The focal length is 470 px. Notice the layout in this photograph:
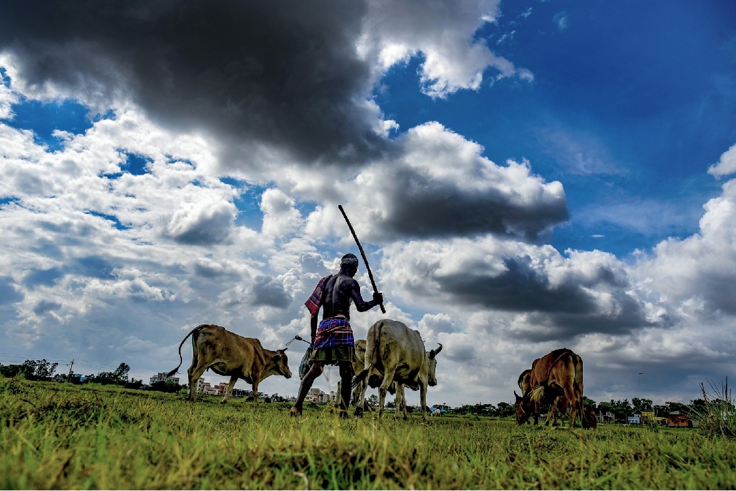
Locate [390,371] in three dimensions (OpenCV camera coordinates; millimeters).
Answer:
(524, 2941, 10977)

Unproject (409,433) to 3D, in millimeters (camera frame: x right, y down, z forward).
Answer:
(317, 1423, 3564)

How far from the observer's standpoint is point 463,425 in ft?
34.4

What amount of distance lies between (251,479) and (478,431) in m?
5.61

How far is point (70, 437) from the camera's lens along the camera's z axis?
332 centimetres

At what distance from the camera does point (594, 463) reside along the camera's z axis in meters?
3.56

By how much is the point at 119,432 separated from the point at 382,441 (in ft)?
6.84

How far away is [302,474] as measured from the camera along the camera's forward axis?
254 centimetres

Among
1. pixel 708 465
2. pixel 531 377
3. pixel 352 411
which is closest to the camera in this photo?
pixel 708 465

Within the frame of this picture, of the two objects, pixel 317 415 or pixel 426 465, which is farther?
pixel 317 415

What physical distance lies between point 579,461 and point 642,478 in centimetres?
52

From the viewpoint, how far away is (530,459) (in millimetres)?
3996

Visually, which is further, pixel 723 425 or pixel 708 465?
pixel 723 425

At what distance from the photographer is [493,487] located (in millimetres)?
2971

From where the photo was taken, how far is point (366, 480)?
2.70 m

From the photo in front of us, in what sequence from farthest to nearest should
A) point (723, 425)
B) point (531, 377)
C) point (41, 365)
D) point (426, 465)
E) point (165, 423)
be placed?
point (41, 365) > point (531, 377) > point (723, 425) > point (165, 423) > point (426, 465)

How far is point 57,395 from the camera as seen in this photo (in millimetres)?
5590

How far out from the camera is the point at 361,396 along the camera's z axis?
891 cm

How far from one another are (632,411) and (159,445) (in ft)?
177

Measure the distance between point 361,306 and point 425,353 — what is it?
4.23 m

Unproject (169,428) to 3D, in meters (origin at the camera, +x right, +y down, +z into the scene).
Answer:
(-1.68, 1.55, 4.00)

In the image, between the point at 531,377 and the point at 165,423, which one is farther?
the point at 531,377

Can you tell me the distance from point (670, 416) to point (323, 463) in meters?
46.1
